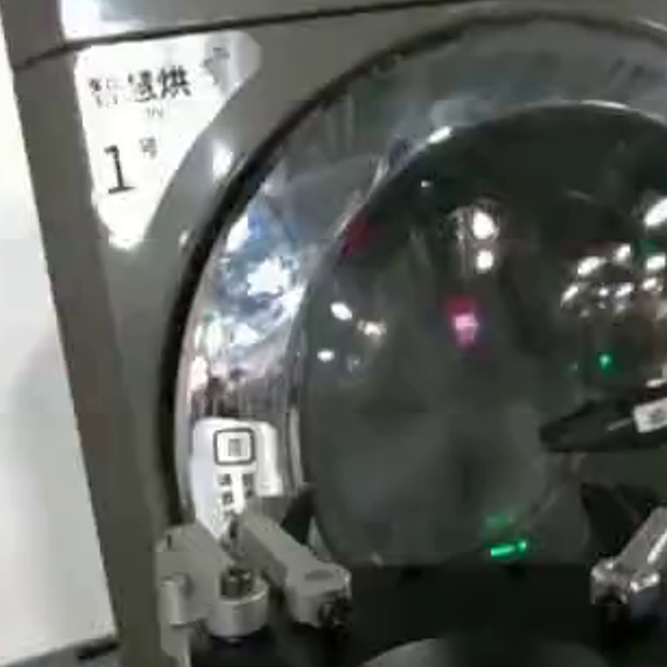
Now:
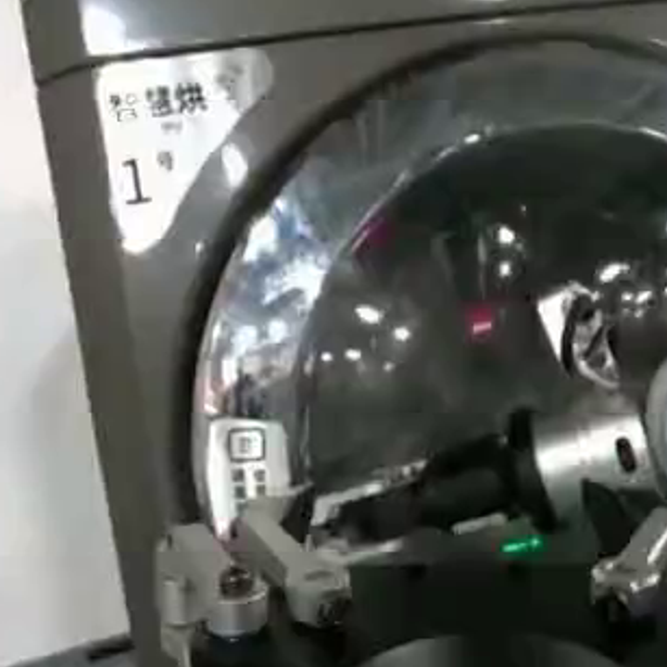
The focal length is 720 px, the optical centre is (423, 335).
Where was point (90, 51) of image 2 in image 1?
[68, 33]
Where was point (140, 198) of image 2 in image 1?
[122, 186]
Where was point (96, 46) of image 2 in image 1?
[75, 29]
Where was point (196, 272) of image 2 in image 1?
[180, 265]
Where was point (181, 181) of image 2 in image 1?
[165, 168]
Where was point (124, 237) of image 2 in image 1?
[106, 228]
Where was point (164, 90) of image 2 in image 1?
[146, 74]
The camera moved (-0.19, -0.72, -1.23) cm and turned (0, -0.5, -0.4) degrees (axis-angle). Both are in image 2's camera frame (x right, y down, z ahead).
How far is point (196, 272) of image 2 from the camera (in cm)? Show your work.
Match in image 1: (180, 265)
Lens distortion: small
Corrected for the turn = (180, 265) rotated by (0, 0.5, 0.4) degrees = (187, 264)
Disparity in x = 187 - 196 = -9 px, too small to triangulate
Depth by eye ≈ 49.3 cm
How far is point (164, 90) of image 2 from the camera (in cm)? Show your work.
Match in image 1: (146, 74)
Lens distortion: small
Corrected for the turn = (146, 74) rotated by (0, 0.5, 0.4) degrees = (155, 73)
Disparity in y = 73 - 90 = -17 px
Pixels from centre = 73 - 335 = -262 px
Depth = (focal length * move down - pixels from centre * move ahead) / disparity = (720 * (-0.72) - (-262) * (-1.23)) / (-17) = (-518.4 - 322.26) / (-17) = -840.66 / (-17) = 49.5 cm
